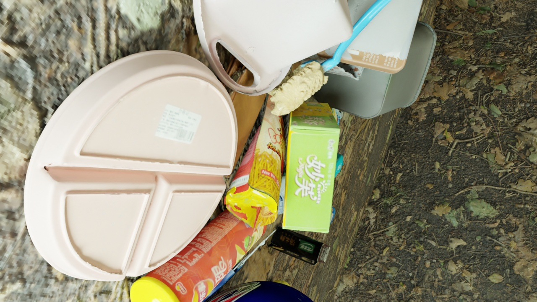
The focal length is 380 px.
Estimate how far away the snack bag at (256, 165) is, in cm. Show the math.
Edge pixels: (282, 118), (237, 218)
Actual size ≈ 16.1 cm
Size in the image = √((282 − 237)² + (218 − 118)²) = 110 px
Distance from the camera = focal length × actual size / size in the image = 380 × 16.1 / 110 = 55.6 cm
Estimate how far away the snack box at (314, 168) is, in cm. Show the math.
Edge pixels: (316, 102), (303, 230)
Actual size ≈ 20.9 cm
Size in the image = √((316 − 303)² + (230 − 102)²) = 129 px
Distance from the camera = focal length × actual size / size in the image = 380 × 20.9 / 129 = 61.6 cm
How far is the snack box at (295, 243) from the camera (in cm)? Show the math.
Edge pixels: (272, 235), (326, 258)
Actual size ≈ 13.4 cm
Size in the image = √((326 − 272)² + (258 − 235)²) = 59 px
Distance from the camera = focal length × actual size / size in the image = 380 × 13.4 / 59 = 86.3 cm
